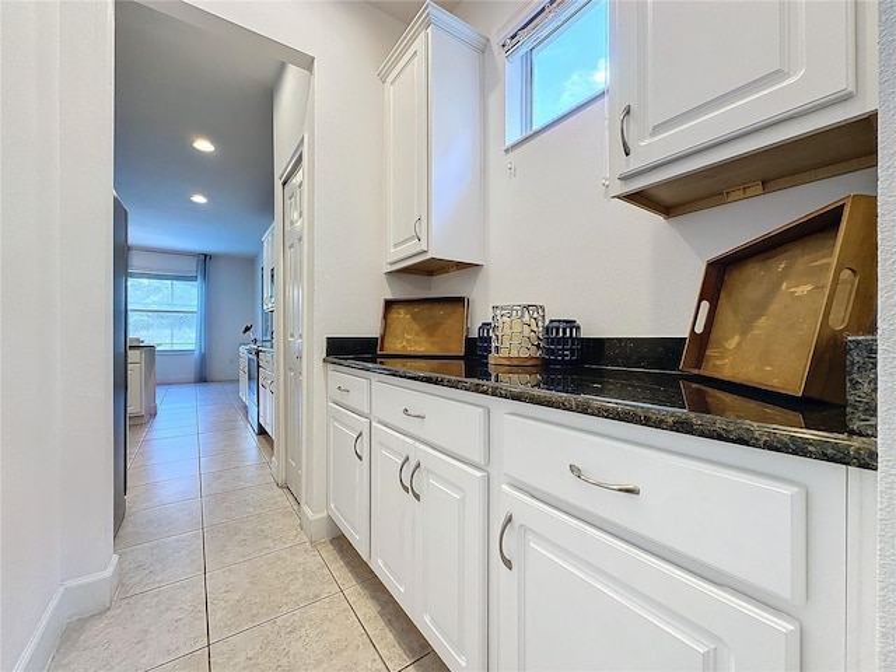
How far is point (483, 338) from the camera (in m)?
1.64
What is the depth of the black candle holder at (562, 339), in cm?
131.7
